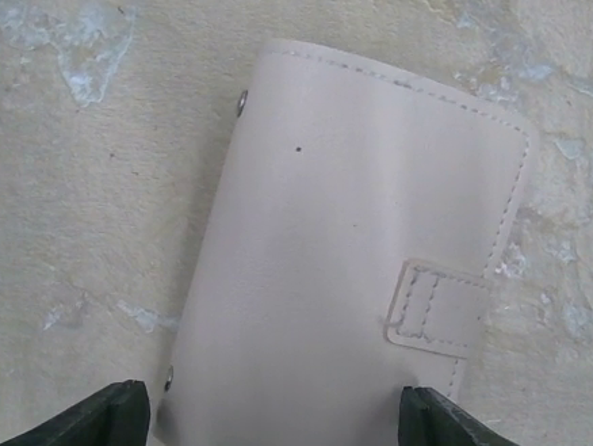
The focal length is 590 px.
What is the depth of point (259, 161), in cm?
14.4
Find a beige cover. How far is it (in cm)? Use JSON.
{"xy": [375, 172], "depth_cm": 14.3}
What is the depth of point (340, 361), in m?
0.15
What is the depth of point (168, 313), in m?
0.17
